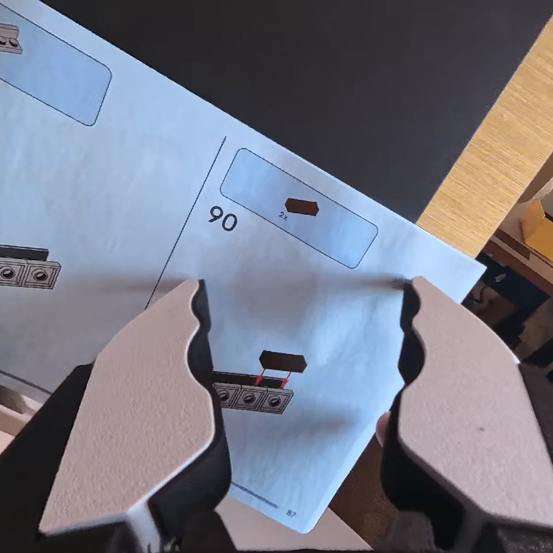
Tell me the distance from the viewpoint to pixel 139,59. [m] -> 0.128 metres.
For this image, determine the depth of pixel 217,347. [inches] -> 5.7 inches.
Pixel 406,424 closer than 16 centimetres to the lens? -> Yes.
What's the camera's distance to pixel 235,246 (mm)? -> 137 millimetres.
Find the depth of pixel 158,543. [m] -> 0.065 metres.
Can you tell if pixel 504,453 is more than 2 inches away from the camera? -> Yes.
